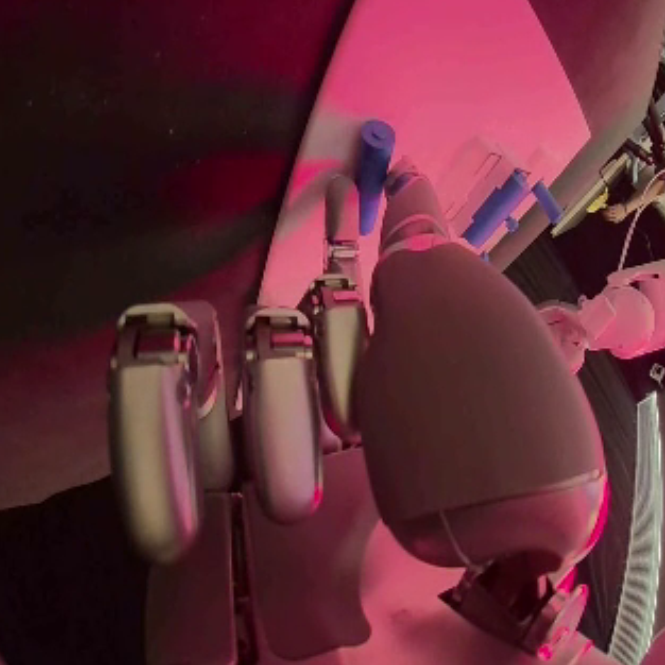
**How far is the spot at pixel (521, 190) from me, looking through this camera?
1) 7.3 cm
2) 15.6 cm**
2

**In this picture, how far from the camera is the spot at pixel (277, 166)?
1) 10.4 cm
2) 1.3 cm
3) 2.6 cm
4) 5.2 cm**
1

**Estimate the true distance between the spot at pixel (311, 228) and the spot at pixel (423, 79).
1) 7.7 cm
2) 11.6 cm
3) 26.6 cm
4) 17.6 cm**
1

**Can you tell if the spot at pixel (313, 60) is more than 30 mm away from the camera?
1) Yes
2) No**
1

